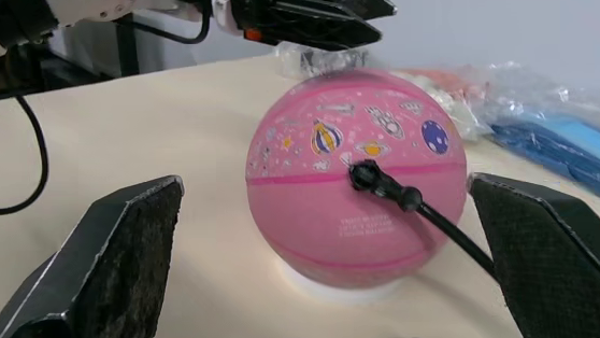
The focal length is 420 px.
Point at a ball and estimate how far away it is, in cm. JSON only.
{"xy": [343, 237], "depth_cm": 27.5}
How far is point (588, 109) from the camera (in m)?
0.60
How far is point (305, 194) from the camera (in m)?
0.28
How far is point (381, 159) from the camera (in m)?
0.27
